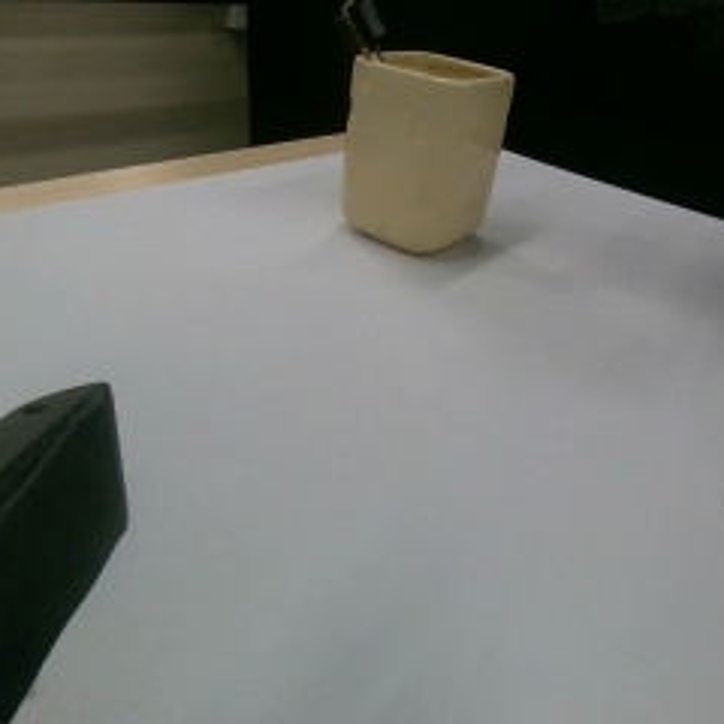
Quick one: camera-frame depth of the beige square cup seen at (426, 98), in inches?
14.6 inches
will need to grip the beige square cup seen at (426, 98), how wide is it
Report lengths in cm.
9.9 centimeters
